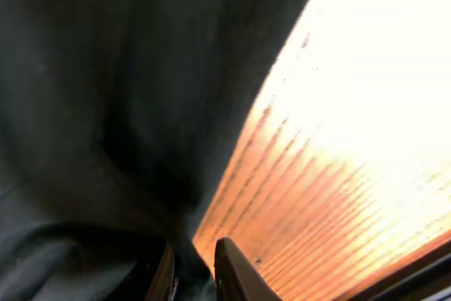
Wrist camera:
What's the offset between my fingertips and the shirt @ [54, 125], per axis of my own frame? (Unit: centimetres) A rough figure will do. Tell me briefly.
5 cm to the left, 4 cm up and 2 cm forward.
